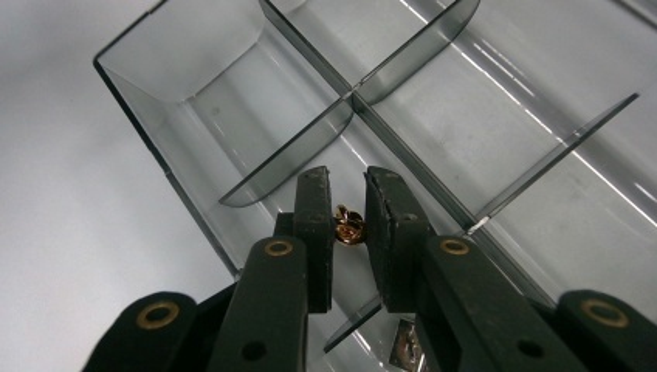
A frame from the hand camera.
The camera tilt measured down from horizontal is 75 deg.
